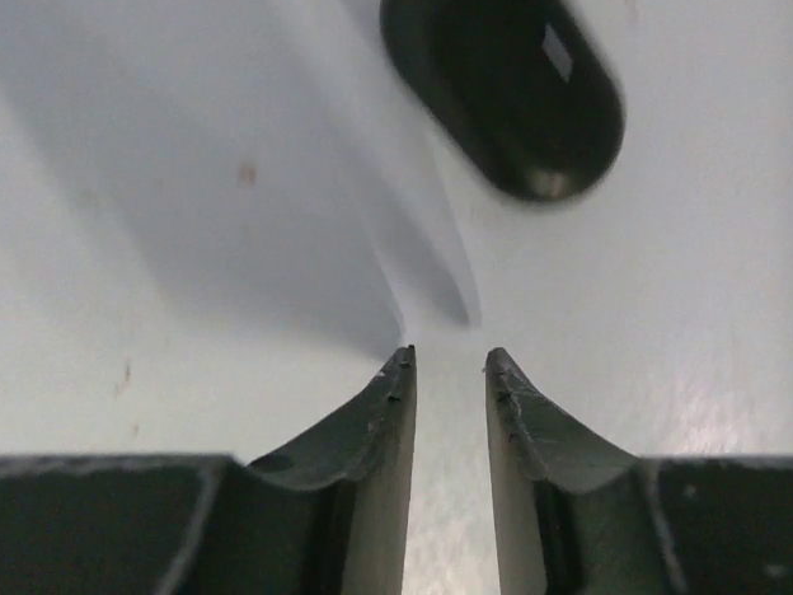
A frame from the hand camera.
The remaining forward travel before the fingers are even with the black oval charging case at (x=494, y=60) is 1 inch.
